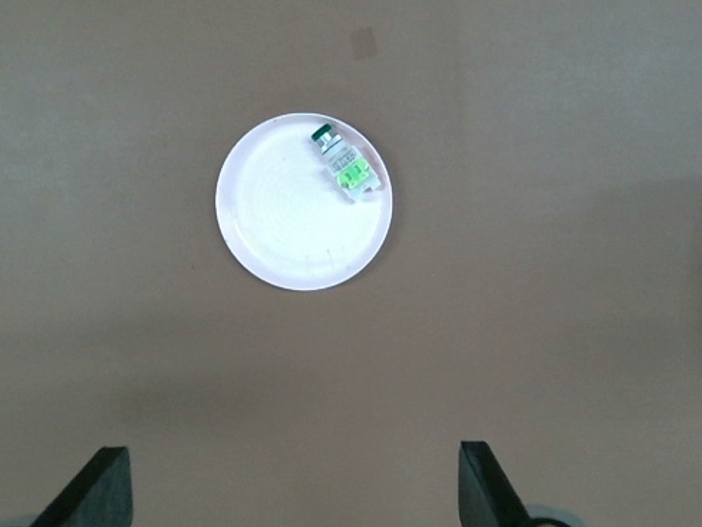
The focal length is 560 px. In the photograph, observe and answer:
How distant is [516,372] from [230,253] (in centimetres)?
33.9

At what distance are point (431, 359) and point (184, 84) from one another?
39.9cm

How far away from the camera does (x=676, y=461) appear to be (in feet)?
2.078

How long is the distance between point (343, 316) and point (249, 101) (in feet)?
0.828

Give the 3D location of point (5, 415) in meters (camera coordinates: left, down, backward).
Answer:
(0.401, 0.176, -0.632)

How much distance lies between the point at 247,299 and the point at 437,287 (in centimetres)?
20.7

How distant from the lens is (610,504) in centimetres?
64.2

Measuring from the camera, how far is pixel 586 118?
0.580 m

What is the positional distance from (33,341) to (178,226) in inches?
8.50

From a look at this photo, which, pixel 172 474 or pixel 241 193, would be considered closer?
pixel 241 193

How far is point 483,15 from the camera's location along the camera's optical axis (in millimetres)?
565

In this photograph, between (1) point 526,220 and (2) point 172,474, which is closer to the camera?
(1) point 526,220

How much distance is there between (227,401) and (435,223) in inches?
12.00

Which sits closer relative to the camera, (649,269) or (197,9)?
(197,9)

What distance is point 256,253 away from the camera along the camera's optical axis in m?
0.600

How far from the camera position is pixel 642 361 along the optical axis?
24.30 inches

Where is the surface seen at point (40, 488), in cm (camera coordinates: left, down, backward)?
(36.4, 26.4, -64.4)

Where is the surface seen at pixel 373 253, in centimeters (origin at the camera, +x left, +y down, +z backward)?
(-2.4, -1.1, -58.7)

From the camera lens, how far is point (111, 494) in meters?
0.136

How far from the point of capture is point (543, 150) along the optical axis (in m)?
0.585

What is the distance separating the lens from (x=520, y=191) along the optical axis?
1.941ft
